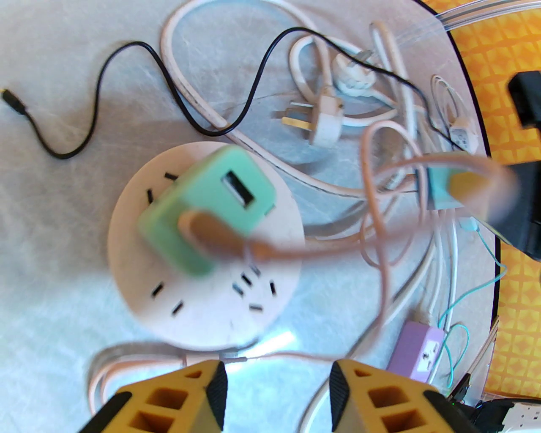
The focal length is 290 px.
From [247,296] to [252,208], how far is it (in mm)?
64

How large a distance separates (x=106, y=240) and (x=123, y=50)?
11.4cm

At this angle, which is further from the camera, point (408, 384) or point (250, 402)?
point (250, 402)

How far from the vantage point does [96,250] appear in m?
0.126

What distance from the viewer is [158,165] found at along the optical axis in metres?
0.116

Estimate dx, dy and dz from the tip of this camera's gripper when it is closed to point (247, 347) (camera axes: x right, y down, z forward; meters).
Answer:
(-0.010, 0.031, 0.077)

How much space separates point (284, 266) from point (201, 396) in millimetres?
92

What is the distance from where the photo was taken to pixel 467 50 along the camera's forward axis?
40.6cm

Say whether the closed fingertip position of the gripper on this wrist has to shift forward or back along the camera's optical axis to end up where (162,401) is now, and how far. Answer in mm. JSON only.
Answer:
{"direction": "back", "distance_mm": 25}

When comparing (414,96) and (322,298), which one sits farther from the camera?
(414,96)

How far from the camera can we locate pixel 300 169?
7.41 inches

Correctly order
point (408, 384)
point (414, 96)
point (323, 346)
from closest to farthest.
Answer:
1. point (408, 384)
2. point (323, 346)
3. point (414, 96)

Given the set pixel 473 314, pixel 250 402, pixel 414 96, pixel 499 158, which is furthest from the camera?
pixel 499 158

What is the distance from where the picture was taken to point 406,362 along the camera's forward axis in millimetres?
229

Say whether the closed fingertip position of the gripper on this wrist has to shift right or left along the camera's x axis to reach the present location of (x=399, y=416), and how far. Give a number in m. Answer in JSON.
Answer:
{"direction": "right", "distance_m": 0.038}

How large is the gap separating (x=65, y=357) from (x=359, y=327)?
8.57 inches

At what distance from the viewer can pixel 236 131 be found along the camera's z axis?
0.164 metres

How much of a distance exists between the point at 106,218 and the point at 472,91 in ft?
2.204

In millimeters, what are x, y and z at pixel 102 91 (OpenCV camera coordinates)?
(-95, -76, 124)

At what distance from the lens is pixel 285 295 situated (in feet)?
0.486

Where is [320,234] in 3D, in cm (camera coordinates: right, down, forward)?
(3.5, 0.6, 19.7)

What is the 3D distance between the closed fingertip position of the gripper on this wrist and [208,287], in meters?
0.047

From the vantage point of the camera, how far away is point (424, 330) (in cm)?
23.1

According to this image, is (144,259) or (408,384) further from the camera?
(144,259)

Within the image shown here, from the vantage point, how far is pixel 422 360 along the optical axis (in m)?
0.226

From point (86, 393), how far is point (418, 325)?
284 mm

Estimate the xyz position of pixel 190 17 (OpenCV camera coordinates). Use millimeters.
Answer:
(-55, -143, 147)
